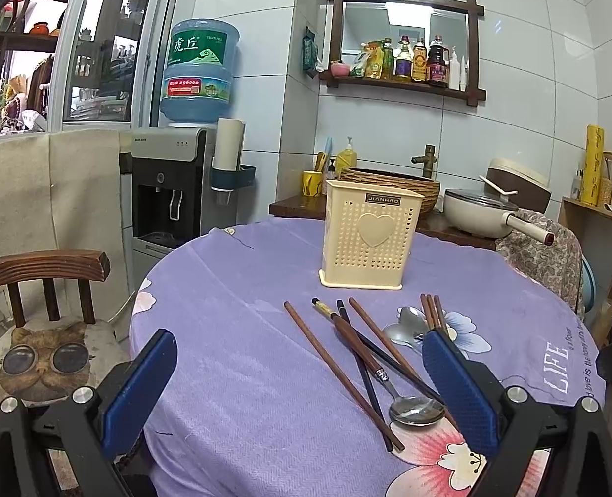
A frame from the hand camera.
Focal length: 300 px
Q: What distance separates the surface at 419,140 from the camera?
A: about 127.1 centimetres
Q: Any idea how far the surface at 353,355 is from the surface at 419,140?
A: about 123.6 centimetres
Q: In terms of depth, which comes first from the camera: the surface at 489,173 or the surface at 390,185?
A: the surface at 390,185
